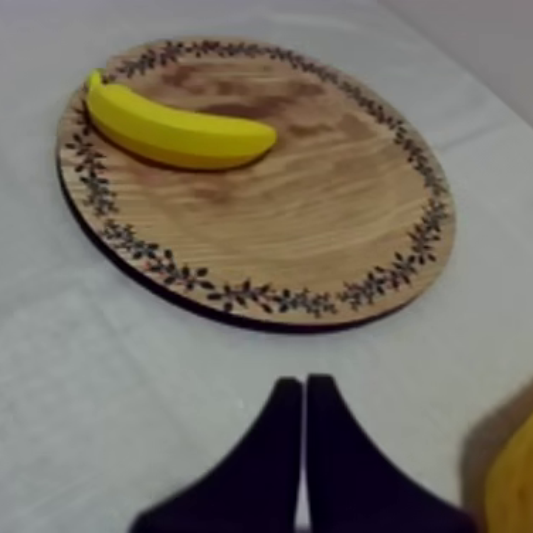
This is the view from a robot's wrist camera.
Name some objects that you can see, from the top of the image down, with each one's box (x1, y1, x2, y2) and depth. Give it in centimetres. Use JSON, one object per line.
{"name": "round wooden board", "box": [57, 37, 455, 330], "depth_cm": 38.6}
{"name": "yellow banana", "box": [86, 71, 276, 170], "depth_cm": 32.9}

